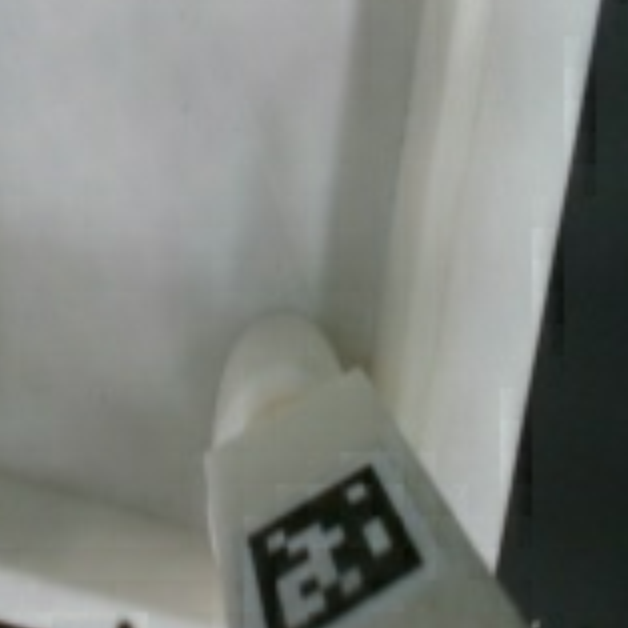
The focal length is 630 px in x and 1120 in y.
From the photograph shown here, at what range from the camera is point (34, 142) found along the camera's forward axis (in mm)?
142

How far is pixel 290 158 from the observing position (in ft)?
0.482

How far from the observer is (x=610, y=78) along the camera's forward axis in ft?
0.501

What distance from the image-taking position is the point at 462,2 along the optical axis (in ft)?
0.390

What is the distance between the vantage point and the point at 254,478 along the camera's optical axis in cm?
10.5

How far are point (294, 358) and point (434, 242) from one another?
35 millimetres

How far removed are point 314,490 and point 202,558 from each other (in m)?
0.063

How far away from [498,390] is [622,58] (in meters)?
0.060

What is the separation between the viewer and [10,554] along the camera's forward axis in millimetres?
141

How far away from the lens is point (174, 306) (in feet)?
0.489

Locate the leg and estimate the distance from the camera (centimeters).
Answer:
(350,550), 8.6 centimeters

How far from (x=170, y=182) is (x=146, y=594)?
5.3 centimetres

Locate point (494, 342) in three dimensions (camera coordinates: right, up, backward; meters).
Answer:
(0.036, -0.003, -0.128)

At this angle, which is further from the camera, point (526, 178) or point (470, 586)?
point (526, 178)

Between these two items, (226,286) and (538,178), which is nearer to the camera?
(538,178)

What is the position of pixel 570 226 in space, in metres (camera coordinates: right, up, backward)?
(0.063, 0.012, -0.157)

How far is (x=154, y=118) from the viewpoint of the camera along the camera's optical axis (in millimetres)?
143

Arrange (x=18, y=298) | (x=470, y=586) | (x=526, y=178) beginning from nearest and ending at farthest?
(x=470, y=586) < (x=526, y=178) < (x=18, y=298)
